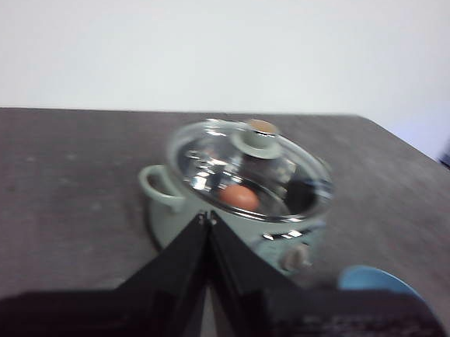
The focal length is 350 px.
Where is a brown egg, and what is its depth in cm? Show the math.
Pixel: (240, 196)
Endpoints: (220, 191), (258, 201)
Span in pixels = √((258 − 220)² + (201 − 191)²) = 39 px
Physical span ≈ 5.9 cm
Distance from the camera = focal length × physical span ÷ span in pixels = 350 × 5.9 ÷ 39 = 52.9 cm
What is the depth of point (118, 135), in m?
0.757
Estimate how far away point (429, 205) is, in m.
0.777
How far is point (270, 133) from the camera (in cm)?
45.8
